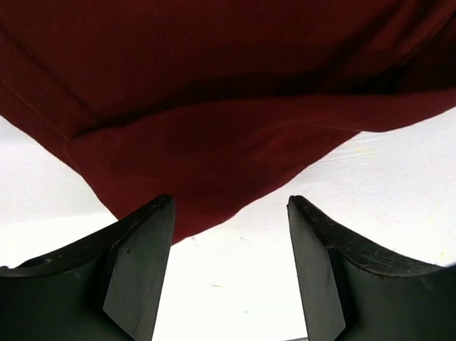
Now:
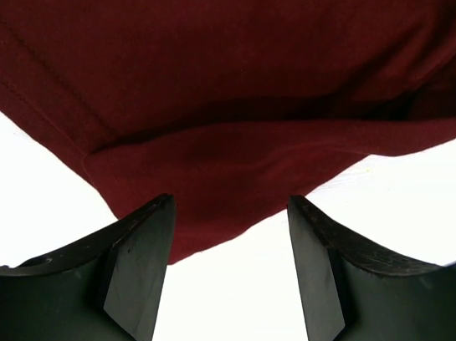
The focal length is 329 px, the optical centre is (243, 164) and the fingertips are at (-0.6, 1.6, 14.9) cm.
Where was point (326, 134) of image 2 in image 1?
[314, 111]
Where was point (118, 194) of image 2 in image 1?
[102, 179]
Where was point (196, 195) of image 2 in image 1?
[183, 178]
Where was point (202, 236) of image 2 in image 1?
[192, 221]
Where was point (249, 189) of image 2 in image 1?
[238, 169]
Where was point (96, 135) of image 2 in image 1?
[78, 119]
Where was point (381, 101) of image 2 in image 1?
[369, 75]
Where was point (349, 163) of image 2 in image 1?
[338, 141]
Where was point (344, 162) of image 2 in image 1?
[333, 140]
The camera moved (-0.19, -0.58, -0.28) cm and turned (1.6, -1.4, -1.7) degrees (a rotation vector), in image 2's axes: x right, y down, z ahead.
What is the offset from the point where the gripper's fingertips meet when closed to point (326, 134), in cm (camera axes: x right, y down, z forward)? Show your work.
In image 1: (314, 111)
Lens distortion: small
With the camera's turn undone = (314, 111) rotated by (-1.6, 1.4, 1.7) degrees = (324, 122)
Disparity in y = 122 - 134 = -12 px
Pixels from centre = 122 - 164 = -42 px
Depth = (focal length * move down - pixels from centre * move ahead) / disparity = (329 * (-0.58) - (-42) * (-0.28)) / (-12) = (-190.82 - 11.76) / (-12) = -202.58 / (-12) = 16.9 cm
Right of the camera = (x - centre x) * depth / focal length = (326 - 243) * 16.9 / 329 = 4.3 cm
Down from the camera = (y - centre y) * depth / focal length = (134 - 164) * 16.9 / 329 = -1.5 cm
Offset = (right, down, depth) - fingertips = (4.3, -1.5, 16.9) - (-0.6, 1.6, 14.9) = (4.9, -3.1, 2.0) cm
Between the fingers? no
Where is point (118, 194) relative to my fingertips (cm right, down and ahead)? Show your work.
In image 1: (102, 179)
Lens distortion: small
With the camera's turn undone = (102, 179) rotated by (-1.6, 1.4, 1.7) degrees = (111, 184)
Disparity in y = 184 - 194 = -10 px
Pixels from centre = 184 - 164 = 20 px
Depth = (focal length * move down - pixels from centre * move ahead) / disparity = (329 * (-0.58) - 20 * (-0.28)) / (-10) = (-190.82 - (-5.6)) / (-10) = -185.22 / (-10) = 18.5 cm
Right of the camera = (x - centre x) * depth / focal length = (118 - 243) * 18.5 / 329 = -7.0 cm
Down from the camera = (y - centre y) * depth / focal length = (194 - 164) * 18.5 / 329 = 1.7 cm
Offset = (right, down, depth) - fingertips = (-7.0, 1.7, 18.5) - (-0.6, 1.6, 14.9) = (-6.4, 0.1, 3.6) cm
Between the fingers? no
